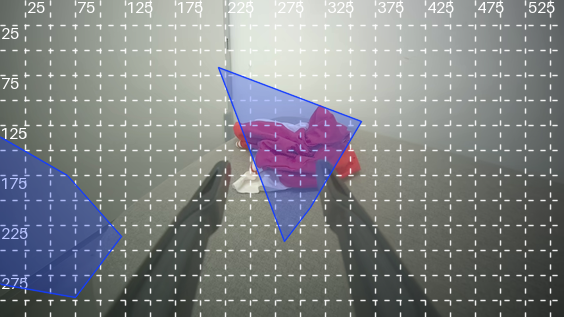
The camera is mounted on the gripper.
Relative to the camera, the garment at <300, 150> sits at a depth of 12.3 inches.
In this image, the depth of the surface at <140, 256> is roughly 9.1 inches.
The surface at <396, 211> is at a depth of 10.9 inches.
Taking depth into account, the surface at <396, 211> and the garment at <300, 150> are 5.9 inches apart.
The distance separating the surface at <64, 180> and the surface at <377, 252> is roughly 27.0 inches.
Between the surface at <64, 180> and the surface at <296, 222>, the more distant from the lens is the surface at <64, 180>.
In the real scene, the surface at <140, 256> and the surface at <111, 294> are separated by 1.6 inches, point to point.
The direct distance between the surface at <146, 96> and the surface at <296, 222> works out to 23.2 inches.
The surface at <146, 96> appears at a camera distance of 24.2 inches.
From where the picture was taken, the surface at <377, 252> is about 2.4 inches away.
